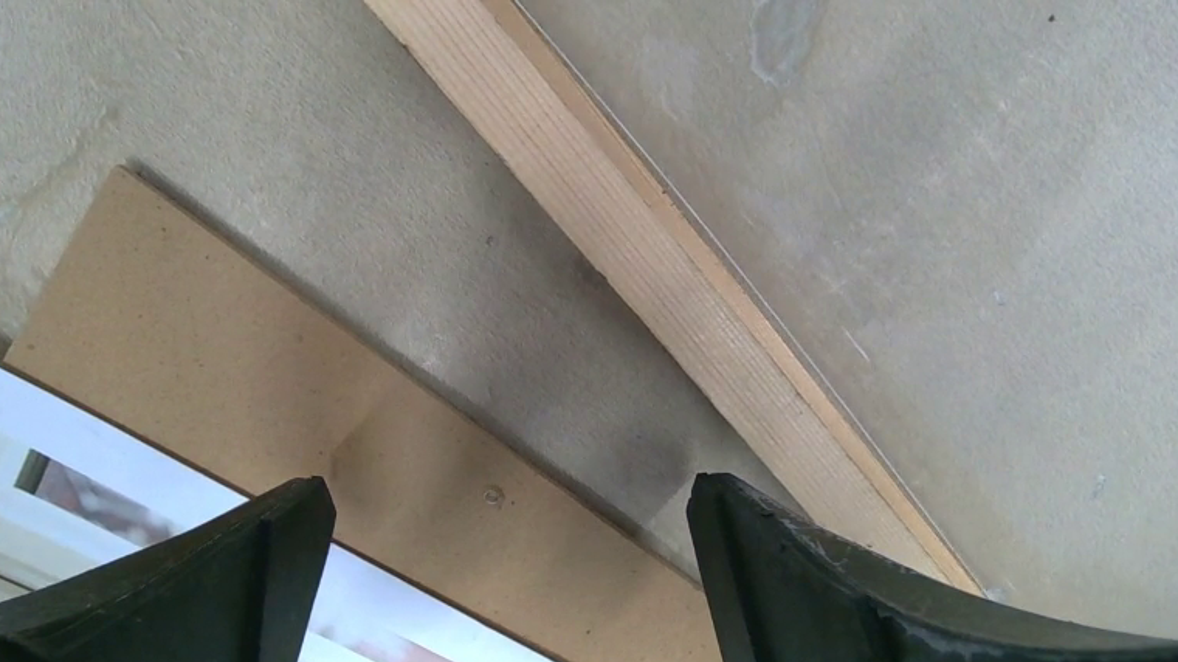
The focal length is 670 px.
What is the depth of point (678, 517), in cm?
16.5
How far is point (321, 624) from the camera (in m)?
0.173
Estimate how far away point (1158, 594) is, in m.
0.172
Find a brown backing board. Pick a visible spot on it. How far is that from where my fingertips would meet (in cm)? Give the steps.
Where the fingertips would meet: at (512, 491), depth: about 14.8 cm
Brown backing board: at (485, 55), depth: about 11.9 cm
Ahead = object depth - fingertip depth = 11.9 - 14.8 = -2.9 cm
Right of the fingertips: about -0.3 cm
Down from the fingertips: about -8.3 cm
Total distance = sqrt(ahead^2 + right^2 + down^2) = sqrt((-2.9)^2 + (-0.3)^2 + (-8.3)^2) = 8.8 cm
